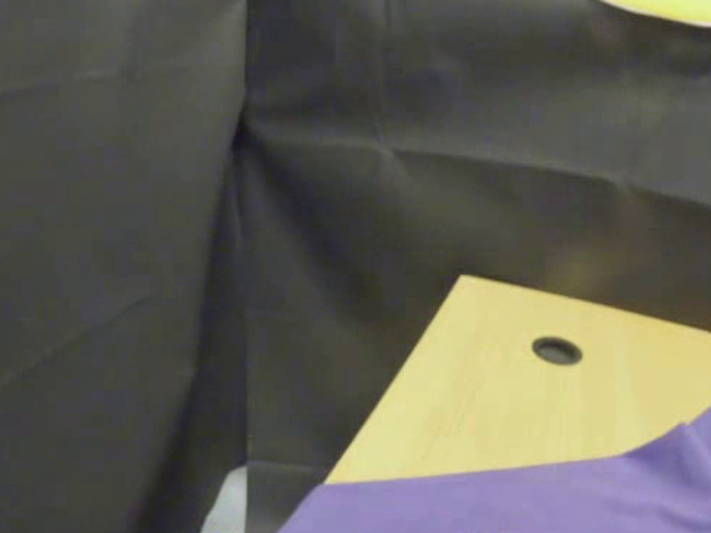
I need to know if the surface at 71,366 is closer than 82 cm to the camera. Yes or no? -> yes
Is it the surface at 647,156 or the surface at 292,204 that's closer to the camera? Reply in plain English. -> In the depth comparison of the surface at 647,156 and the surface at 292,204, the closer one is the surface at 647,156.
How much distance separates the camera from the surface at 342,414? I need it in centimetres. Reply in plain English. -> In camera coordinates, the surface at 342,414 has a depth of 86.4 cm.
